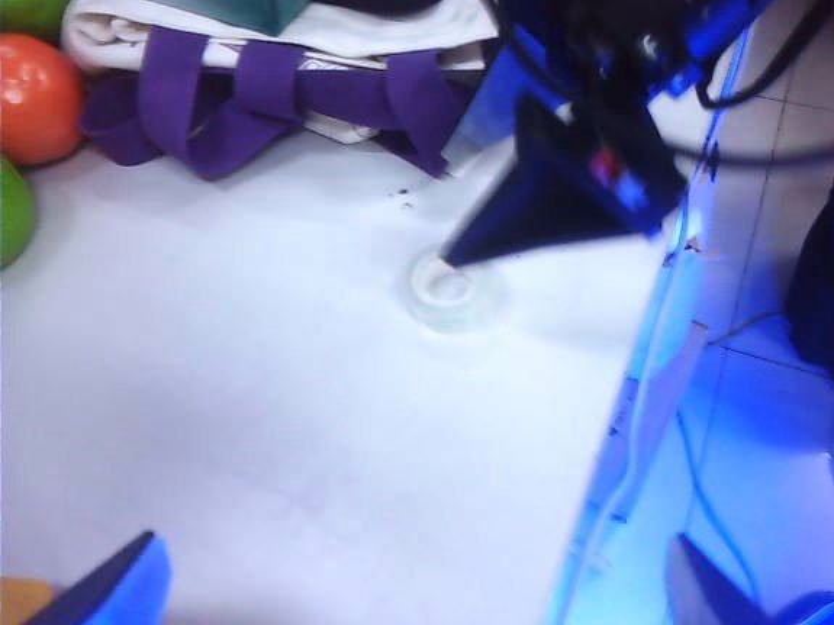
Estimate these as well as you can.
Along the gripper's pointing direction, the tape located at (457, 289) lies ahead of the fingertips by 24.0 centimetres.
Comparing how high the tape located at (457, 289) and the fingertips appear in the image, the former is higher.
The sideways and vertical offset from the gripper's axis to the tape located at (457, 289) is 0.3 centimetres left and 9.6 centimetres down.
